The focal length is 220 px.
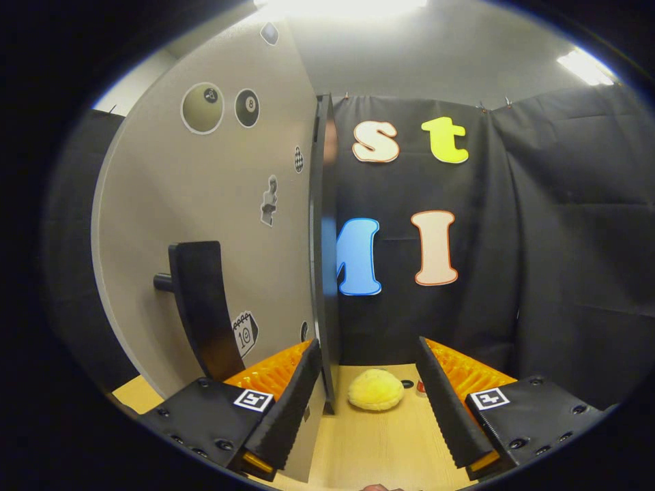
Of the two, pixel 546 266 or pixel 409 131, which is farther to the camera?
pixel 409 131

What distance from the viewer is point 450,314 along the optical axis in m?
0.657

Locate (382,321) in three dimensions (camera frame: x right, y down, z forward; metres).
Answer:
(0.176, 0.292, 0.690)

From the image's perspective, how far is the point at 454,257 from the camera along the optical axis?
656 millimetres

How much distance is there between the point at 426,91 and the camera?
698 millimetres

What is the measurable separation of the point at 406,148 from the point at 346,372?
0.917 meters

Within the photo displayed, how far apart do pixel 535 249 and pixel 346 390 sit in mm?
814

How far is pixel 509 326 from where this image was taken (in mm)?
572

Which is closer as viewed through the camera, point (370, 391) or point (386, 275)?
point (370, 391)

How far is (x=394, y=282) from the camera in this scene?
686mm

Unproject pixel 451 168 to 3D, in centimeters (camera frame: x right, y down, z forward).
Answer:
(41.9, -32.3, 65.6)

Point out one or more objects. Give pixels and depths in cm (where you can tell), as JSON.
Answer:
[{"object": "cabinet door", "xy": [202, 204]}, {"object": "fluffy yellow shoe", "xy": [375, 390], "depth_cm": 44.1}, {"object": "light wooden tabletop", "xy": [373, 443]}, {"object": "dark curved handle", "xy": [202, 307]}]

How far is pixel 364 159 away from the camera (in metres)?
0.703

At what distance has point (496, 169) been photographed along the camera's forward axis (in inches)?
23.83

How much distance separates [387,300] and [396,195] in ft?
1.301

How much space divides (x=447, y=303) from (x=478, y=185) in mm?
501

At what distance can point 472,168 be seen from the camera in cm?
63.9
